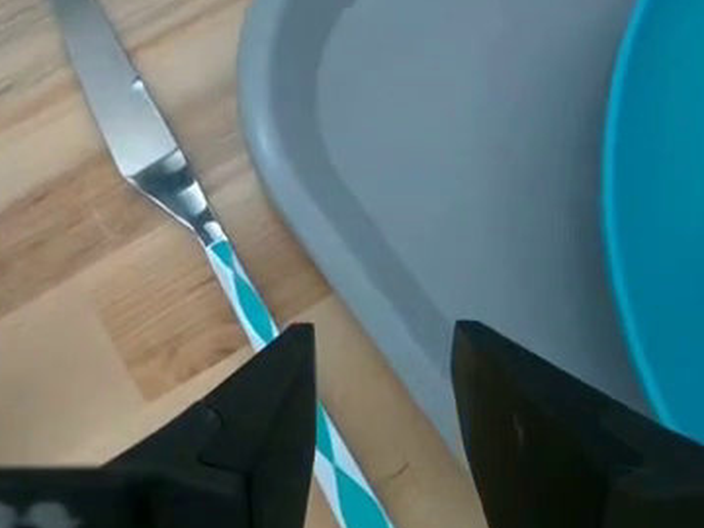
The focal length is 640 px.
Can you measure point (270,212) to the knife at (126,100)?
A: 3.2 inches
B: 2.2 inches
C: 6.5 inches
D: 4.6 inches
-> B
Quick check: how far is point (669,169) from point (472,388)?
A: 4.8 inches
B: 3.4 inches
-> A
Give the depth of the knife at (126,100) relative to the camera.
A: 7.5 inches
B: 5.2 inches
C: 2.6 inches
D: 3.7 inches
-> A
